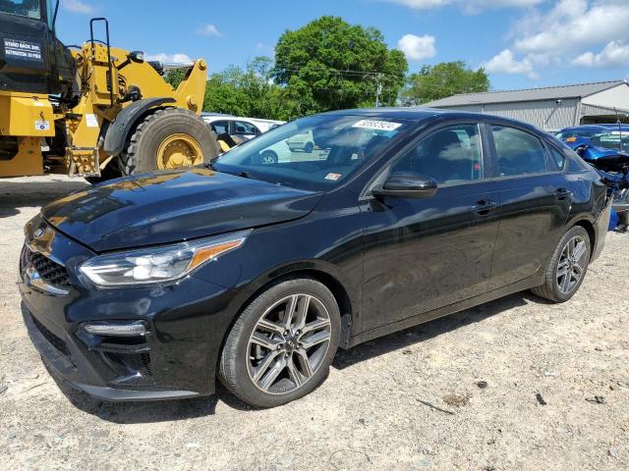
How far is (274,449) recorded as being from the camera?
8.30ft

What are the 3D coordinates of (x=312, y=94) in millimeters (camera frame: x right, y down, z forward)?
(-265, -15183, 55250)

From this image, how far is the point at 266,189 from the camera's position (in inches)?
120

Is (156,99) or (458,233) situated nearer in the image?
(458,233)

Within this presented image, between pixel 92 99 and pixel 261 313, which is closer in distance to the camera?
pixel 261 313

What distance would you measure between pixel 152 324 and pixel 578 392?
8.59ft

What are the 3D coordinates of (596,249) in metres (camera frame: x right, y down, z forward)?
(2.70, 0.14, 4.93)

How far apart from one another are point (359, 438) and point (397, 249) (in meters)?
1.11

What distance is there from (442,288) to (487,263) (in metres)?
0.49

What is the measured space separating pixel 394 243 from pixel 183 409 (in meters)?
1.54

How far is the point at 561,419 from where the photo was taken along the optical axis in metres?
2.92

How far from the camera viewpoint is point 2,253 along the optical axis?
214 inches

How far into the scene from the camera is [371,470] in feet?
7.95

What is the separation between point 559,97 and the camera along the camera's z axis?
46.3 metres

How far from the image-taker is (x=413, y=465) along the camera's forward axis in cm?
248

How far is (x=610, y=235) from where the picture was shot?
7.79 m

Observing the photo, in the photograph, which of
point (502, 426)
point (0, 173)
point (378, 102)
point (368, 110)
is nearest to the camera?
point (502, 426)

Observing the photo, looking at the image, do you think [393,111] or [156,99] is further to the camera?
[156,99]

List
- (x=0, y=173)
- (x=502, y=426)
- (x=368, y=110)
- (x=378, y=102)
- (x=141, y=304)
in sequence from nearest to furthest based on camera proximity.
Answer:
1. (x=141, y=304)
2. (x=502, y=426)
3. (x=368, y=110)
4. (x=0, y=173)
5. (x=378, y=102)

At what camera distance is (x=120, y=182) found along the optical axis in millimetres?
3496

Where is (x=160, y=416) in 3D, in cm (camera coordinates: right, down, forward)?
(-82, 97, 275)

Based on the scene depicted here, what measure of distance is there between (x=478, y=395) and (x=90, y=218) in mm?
2461

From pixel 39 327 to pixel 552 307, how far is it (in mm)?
4086
